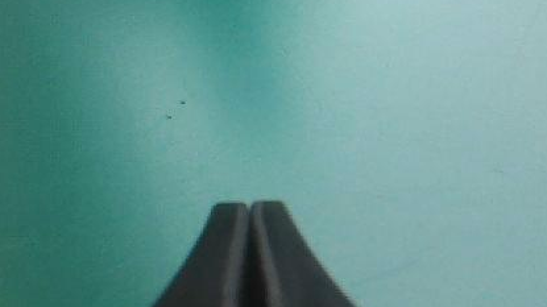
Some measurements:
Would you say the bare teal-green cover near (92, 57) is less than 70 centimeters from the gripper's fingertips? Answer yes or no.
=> yes
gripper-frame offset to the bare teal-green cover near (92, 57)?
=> left 9.9 centimeters; down 6.8 centimeters; forward 30.5 centimeters
